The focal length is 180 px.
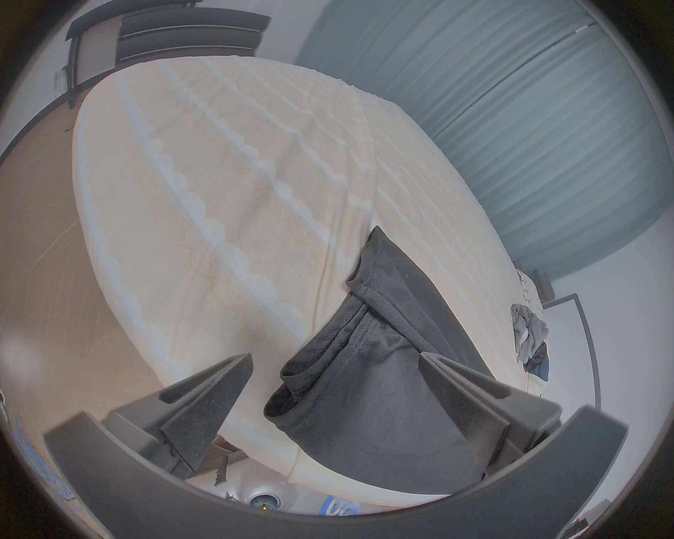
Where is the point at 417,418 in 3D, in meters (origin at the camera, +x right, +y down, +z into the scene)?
(0.073, 0.133, 0.125)

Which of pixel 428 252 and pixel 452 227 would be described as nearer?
pixel 428 252

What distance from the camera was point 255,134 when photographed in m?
0.17

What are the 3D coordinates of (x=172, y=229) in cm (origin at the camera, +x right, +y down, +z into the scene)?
(-11.2, -2.8, 9.7)

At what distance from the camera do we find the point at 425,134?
2.805 feet

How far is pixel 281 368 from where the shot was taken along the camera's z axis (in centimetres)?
10.6

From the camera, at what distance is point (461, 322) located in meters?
0.24

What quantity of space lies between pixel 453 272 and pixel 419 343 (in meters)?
0.20

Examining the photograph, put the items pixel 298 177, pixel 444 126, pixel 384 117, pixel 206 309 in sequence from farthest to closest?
pixel 444 126 > pixel 384 117 > pixel 298 177 > pixel 206 309

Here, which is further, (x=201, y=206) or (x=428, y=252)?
(x=428, y=252)

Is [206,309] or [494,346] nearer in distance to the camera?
[206,309]

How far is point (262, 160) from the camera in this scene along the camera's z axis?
158mm

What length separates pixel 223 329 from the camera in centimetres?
9.7

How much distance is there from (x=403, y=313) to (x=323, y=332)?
77 millimetres

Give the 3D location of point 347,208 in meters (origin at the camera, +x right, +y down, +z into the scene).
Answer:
(0.013, -0.069, 0.199)

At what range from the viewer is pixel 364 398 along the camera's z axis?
110mm

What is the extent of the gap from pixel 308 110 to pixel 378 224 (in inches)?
9.46

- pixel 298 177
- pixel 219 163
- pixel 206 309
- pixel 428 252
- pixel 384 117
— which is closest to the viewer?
pixel 206 309

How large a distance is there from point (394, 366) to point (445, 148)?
1.60 metres

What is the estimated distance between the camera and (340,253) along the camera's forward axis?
6.66 inches

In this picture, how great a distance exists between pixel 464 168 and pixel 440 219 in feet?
4.16

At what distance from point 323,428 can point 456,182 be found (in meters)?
0.97

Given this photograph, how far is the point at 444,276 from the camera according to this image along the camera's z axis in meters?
0.27
